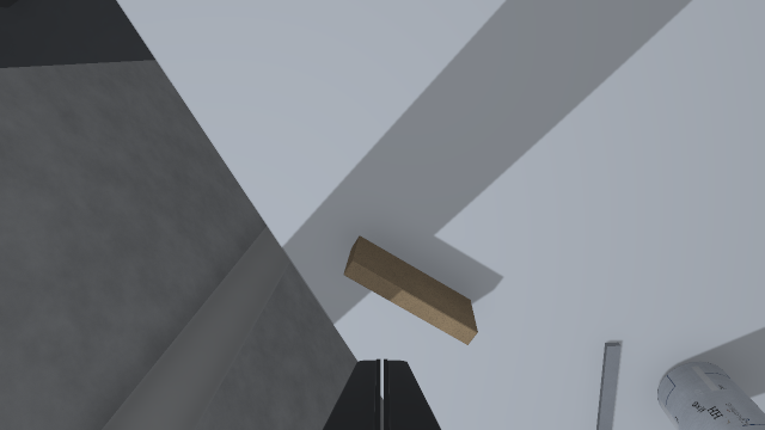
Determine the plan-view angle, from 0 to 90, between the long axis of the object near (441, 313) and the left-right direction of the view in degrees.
31 degrees.
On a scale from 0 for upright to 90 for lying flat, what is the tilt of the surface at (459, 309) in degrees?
0 degrees.
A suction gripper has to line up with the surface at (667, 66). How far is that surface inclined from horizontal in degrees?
0 degrees.
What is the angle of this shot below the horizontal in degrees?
71 degrees.
